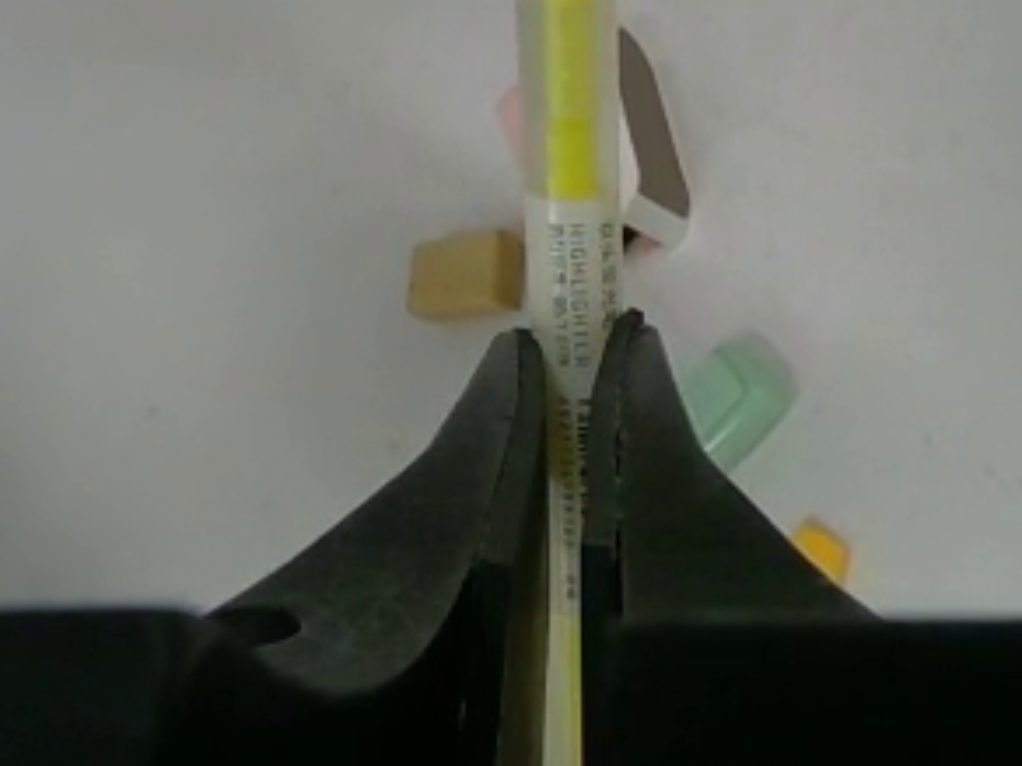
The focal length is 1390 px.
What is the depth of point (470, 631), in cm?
7.3
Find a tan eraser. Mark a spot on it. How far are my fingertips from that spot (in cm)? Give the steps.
Where the fingertips would meet: at (588, 360), depth ≈ 14.9 cm
Tan eraser: at (463, 274), depth ≈ 39.0 cm
Forward = object depth - fingertip depth = 39.0 - 14.9 = 24.1 cm
Right of the fingertips ≈ -4.3 cm
Down from the fingertips ≈ 0.7 cm
Total distance = √(forward² + right² + down²) = √(24.1² + (-4.3)² + 0.7²) = 24.5 cm
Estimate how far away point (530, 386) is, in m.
0.122
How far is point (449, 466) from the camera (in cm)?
10.2
